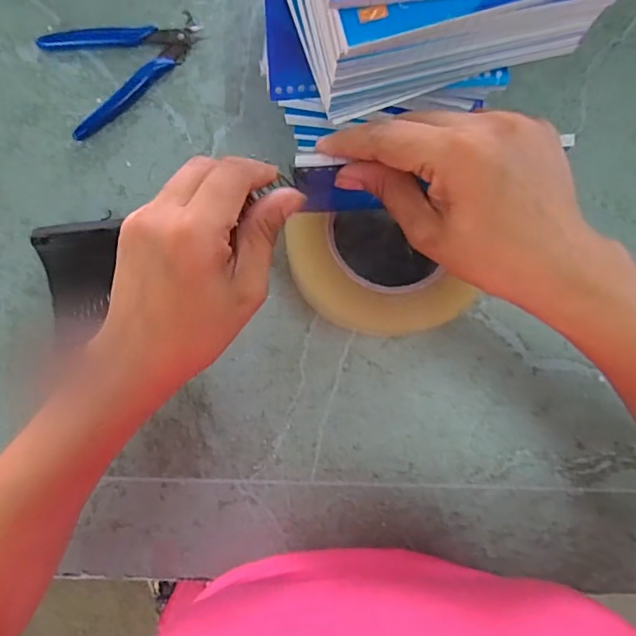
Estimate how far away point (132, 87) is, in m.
0.398
